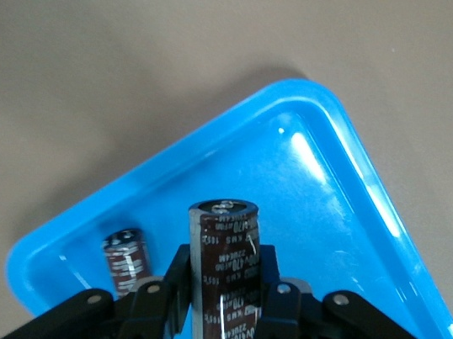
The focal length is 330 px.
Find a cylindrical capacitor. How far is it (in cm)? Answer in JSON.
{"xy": [224, 231], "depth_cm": 12.9}
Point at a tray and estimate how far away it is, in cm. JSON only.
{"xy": [286, 152], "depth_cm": 24.2}
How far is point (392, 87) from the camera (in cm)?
23.8
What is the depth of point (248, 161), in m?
0.242
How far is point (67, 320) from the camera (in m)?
0.098
